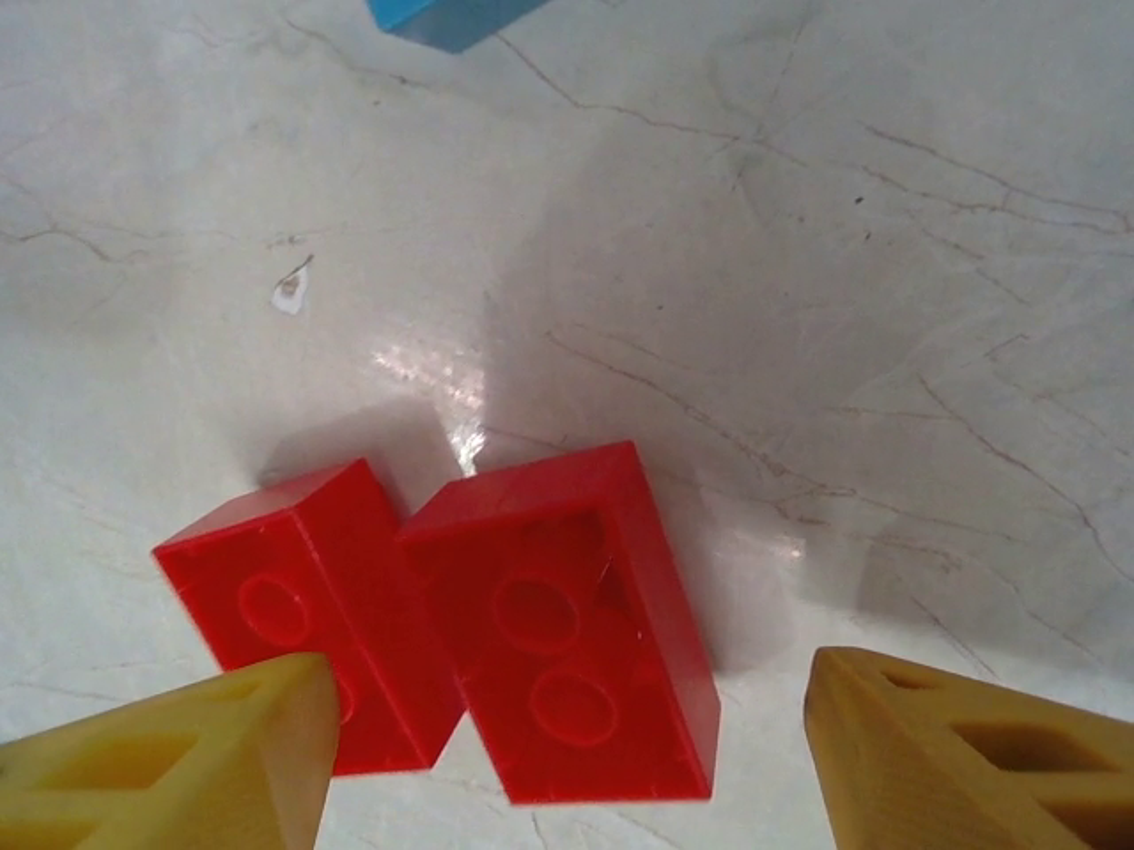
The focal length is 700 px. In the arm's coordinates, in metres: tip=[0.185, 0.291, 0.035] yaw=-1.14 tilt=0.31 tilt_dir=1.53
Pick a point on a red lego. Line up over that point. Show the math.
Red lego: at (541, 562)
Going straight down, the gripper lands at: (577, 671)
Gap right in the image ≈ -0.005 m
Gap up in the image ≈ 0.016 m
Image right, in the arm's axes = (cos(yaw), sin(yaw)) = (cos(-1.14), sin(-1.14)) = (0.418, -0.909)
Image up, in the arm's axes = (-sin(yaw), cos(yaw)) = (0.909, 0.418)
Move = gap right × image right + gap up × image up = -0.005 × (0.418, -0.909) + 0.016 × (0.909, 0.418) = (0.012, 0.011) m
Goal = tip + move = (0.185, 0.291) + (0.012, 0.011) = (0.197, 0.302) m
Distance to move = √(0.012² + 0.011²) = 0.016 m
Lined up before the move (within 0.02 m)? 0.016 < 0.02, so yes
